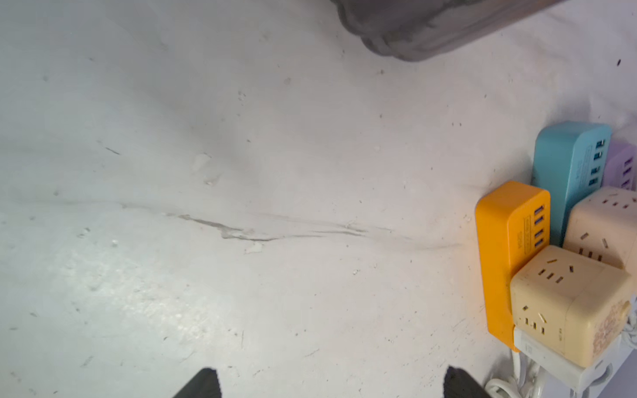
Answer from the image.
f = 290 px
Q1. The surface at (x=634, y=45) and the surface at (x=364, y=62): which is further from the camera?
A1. the surface at (x=634, y=45)

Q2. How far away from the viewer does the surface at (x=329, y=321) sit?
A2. 8.3 inches

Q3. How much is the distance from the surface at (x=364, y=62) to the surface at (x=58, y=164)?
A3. 6.2 inches

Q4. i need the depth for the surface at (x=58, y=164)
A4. 5.4 inches

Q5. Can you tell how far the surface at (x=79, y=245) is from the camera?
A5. 5.8 inches

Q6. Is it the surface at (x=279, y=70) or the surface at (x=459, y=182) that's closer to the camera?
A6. the surface at (x=279, y=70)

